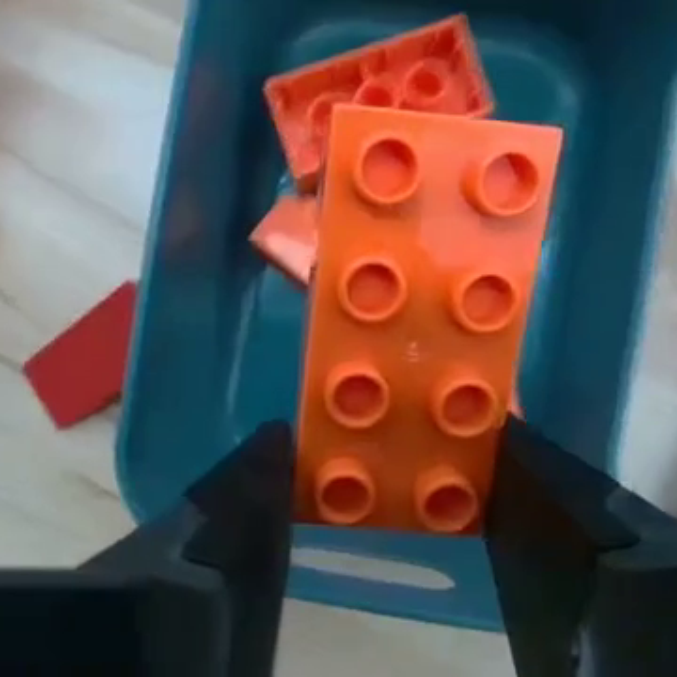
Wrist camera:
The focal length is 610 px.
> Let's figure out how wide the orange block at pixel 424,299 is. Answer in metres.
About 0.031 metres across.
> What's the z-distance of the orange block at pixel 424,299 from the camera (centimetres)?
8.7 centimetres from the camera.
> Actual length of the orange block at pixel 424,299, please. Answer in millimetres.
About 61 millimetres, I think.
